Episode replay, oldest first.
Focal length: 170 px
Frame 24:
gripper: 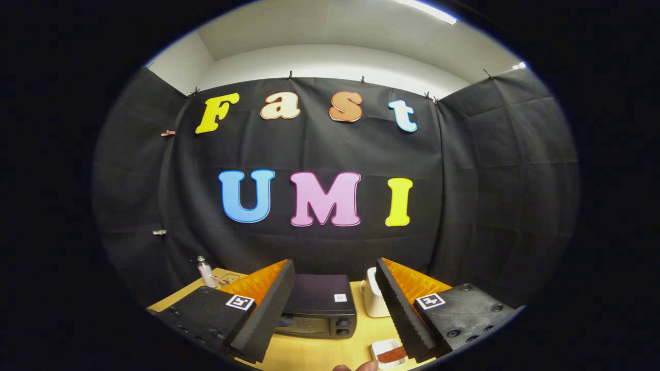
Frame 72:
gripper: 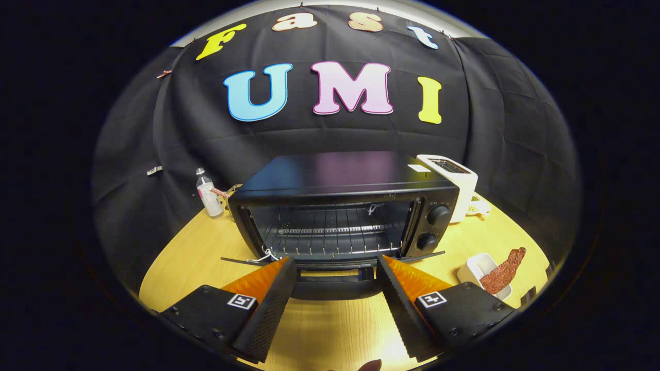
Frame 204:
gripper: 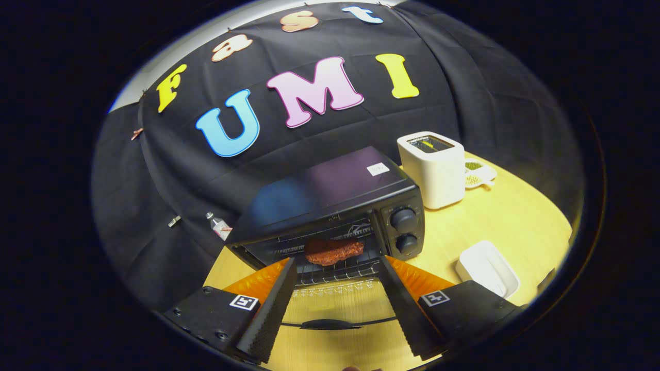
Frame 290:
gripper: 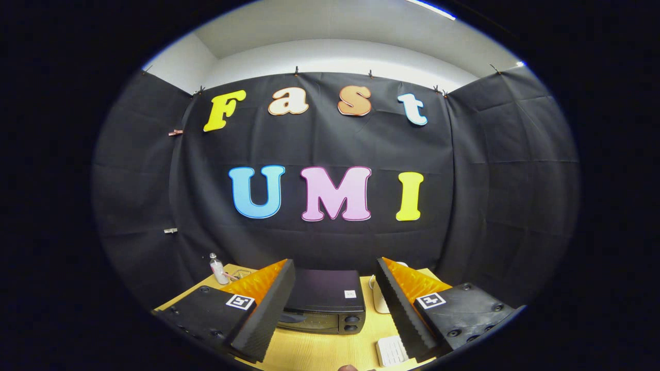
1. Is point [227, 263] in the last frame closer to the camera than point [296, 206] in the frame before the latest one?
no
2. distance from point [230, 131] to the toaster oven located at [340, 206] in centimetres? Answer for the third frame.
70.7 cm
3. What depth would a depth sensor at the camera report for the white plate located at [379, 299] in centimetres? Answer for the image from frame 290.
44.1 cm
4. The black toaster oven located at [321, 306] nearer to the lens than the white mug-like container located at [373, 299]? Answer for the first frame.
yes
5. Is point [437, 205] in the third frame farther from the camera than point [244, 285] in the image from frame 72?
yes
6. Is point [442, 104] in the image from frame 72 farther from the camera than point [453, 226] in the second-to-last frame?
yes
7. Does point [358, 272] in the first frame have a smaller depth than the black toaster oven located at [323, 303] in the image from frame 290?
no
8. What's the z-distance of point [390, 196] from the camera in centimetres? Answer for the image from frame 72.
20.2 cm
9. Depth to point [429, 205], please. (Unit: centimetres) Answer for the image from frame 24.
89.7 cm
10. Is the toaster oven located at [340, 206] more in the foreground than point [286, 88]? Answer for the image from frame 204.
yes
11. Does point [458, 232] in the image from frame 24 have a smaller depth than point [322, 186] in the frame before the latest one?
no
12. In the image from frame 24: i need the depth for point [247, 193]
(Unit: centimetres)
77.3 cm
